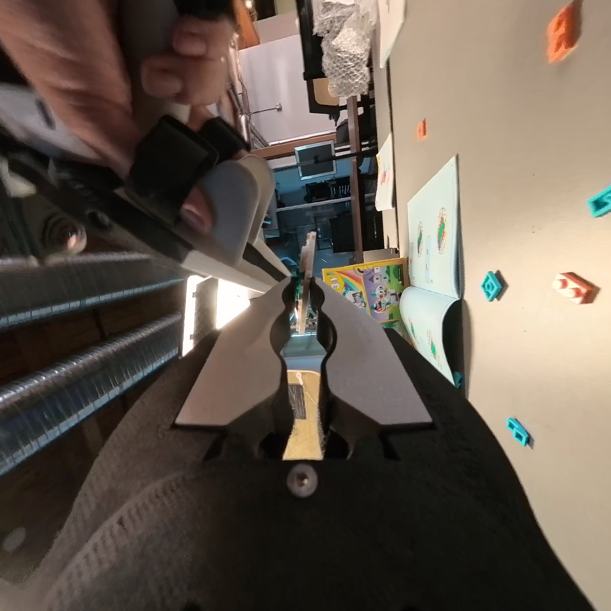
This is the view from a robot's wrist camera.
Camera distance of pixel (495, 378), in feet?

about 0.6 feet

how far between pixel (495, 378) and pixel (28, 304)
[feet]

about 7.8 feet

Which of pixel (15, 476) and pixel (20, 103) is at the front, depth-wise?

pixel (20, 103)

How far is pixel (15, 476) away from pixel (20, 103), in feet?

about 10.2 feet

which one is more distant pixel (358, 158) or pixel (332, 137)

pixel (332, 137)

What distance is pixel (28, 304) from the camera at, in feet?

about 5.4 feet

